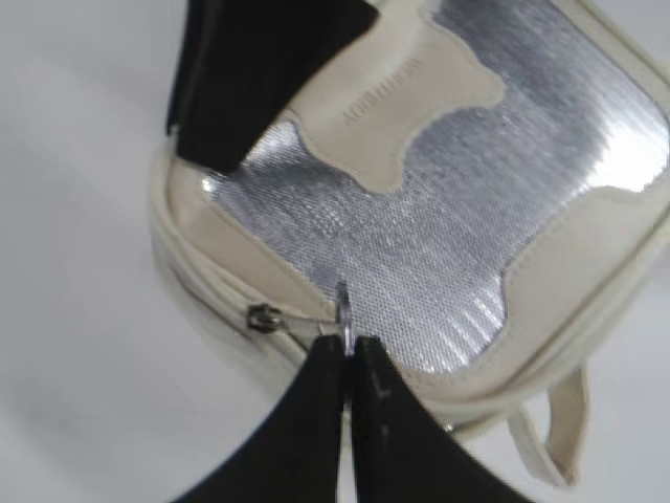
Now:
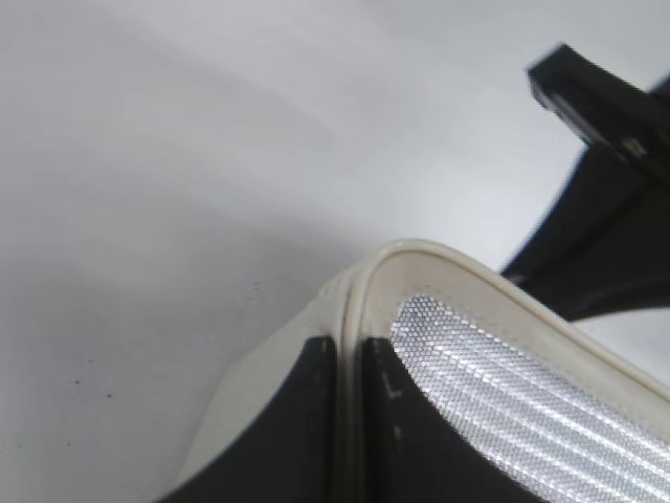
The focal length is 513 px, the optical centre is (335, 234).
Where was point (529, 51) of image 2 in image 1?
out of view
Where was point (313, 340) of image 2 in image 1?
on the gripper
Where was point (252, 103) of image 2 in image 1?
out of view
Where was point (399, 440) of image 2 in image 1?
on the gripper
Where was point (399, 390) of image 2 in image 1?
on the gripper
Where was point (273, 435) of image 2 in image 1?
on the gripper
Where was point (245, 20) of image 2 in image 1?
out of view
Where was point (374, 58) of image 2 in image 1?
out of view
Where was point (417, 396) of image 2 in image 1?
on the gripper
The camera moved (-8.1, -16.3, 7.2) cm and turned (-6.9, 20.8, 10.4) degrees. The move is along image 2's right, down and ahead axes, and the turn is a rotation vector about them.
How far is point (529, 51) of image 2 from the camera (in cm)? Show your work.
Same point in image 1: out of view, so can't triangulate
Depth ≈ 41.0 cm
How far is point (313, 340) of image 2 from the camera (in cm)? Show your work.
Same point in image 1: it moves with the camera, so can't triangulate
Depth ≈ 11.3 cm
